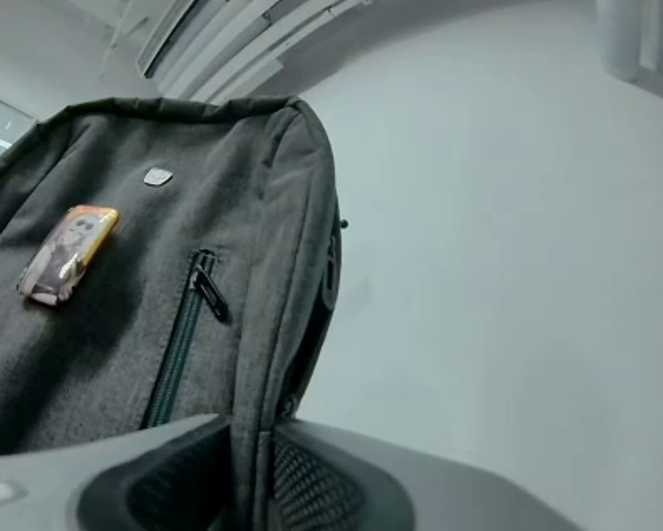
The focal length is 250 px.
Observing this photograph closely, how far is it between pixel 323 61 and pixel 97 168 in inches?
75.94

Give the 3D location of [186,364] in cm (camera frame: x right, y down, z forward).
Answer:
(-6.9, 4.9, 10.3)

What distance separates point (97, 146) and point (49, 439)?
0.742ft

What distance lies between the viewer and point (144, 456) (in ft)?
0.154

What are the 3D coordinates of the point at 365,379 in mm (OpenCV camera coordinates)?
(87, 253, 554)

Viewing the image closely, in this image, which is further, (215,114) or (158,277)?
(215,114)

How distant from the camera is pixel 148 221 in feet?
0.429

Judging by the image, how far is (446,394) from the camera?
0.468m

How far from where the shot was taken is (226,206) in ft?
0.485

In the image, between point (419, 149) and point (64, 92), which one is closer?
point (419, 149)

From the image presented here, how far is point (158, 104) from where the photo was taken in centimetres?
18.1

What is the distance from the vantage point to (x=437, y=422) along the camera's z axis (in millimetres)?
447

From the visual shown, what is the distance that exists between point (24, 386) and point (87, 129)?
0.222m

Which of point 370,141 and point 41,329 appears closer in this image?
point 41,329

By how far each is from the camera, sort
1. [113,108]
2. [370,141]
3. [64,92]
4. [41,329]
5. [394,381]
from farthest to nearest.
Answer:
1. [64,92]
2. [370,141]
3. [394,381]
4. [113,108]
5. [41,329]

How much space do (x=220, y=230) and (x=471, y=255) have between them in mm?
576

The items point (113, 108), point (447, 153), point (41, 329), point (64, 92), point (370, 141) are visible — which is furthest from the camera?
point (64, 92)

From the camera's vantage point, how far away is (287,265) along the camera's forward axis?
0.383 ft

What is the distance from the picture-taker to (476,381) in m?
0.454

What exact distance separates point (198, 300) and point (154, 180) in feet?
0.346

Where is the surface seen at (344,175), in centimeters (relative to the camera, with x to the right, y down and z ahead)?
(5.3, -32.2, 91.3)

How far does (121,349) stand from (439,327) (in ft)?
1.846

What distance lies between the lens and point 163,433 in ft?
0.213
